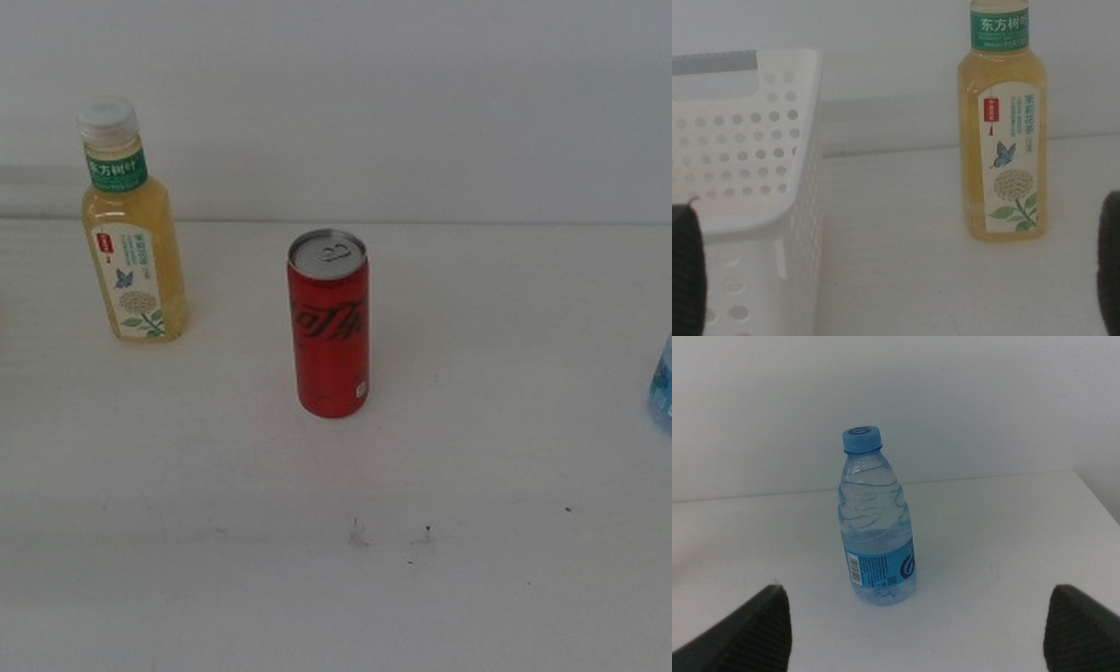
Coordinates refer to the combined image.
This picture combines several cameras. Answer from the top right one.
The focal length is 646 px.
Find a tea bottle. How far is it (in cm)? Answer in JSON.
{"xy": [1004, 107], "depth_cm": 43.7}
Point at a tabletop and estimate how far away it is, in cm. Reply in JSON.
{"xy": [896, 195], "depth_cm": 58.0}
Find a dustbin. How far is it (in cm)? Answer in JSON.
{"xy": [732, 172], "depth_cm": 54.5}
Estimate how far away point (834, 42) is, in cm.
62.6
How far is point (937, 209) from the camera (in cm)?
55.1
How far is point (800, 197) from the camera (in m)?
0.32
